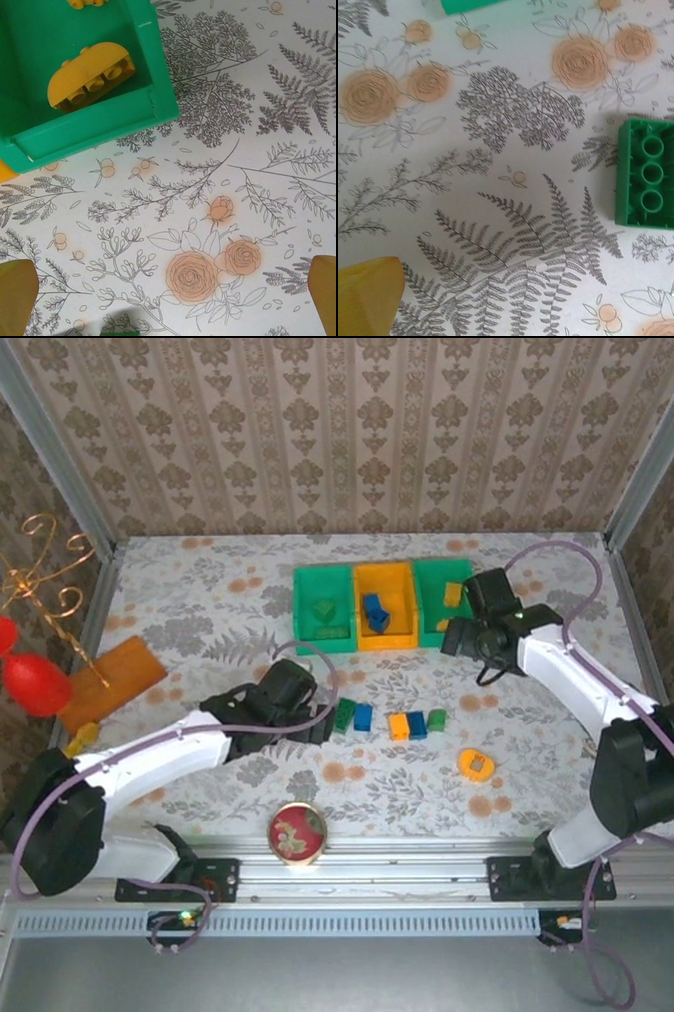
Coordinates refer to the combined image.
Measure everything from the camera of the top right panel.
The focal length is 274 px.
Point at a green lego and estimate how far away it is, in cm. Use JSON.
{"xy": [648, 173], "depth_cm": 16.8}
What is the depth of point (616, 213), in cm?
16.6
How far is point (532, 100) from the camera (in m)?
0.186
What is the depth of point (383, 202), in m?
0.173
